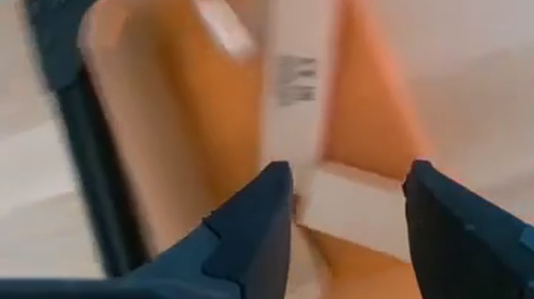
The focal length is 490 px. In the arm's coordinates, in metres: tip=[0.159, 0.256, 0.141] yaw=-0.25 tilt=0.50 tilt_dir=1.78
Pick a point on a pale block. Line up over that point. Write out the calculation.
Pale block: pixel (353, 201)
Spot straight below the gripper: (384, 171)
Gap right in the picture ≈ -0.012 m
Gap up in the picture ≈ -0.012 m
Picture right, in the arm's axes = (cos(yaw), sin(yaw)) = (cos(-0.25), sin(-0.25)) = (0.969, -0.247)
Picture up, in the arm's axes = (-sin(yaw), cos(yaw)) = (0.247, 0.969)
Move = gap right × picture right + gap up × picture up = -0.012 × (0.969, -0.247) + (-0.012) × (0.247, 0.969) = (-0.015, -0.009) m
Target = tip + move = (0.159, 0.256) + (-0.015, -0.009) = (0.144, 0.247) m
Length of the move = √((-0.015)² + (-0.009)²) = 0.017 m
Lined up before the move (within 0.02 m)? 0.017 < 0.02, so yes
